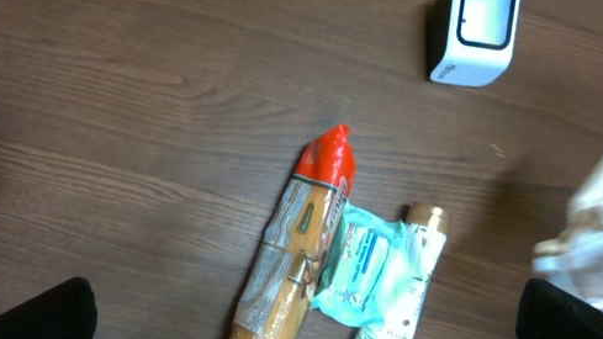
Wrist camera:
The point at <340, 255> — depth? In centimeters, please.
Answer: The point at <340, 255> sits about 43.2cm away.
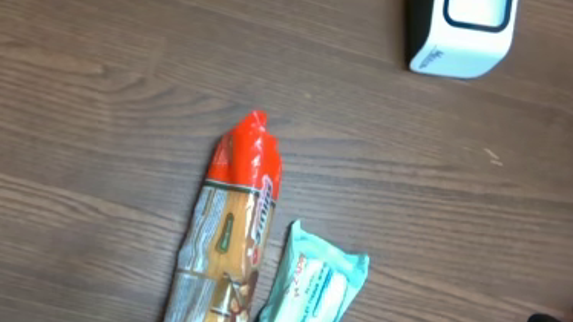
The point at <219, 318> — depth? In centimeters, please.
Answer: The point at <219, 318> sits about 38.4cm away.
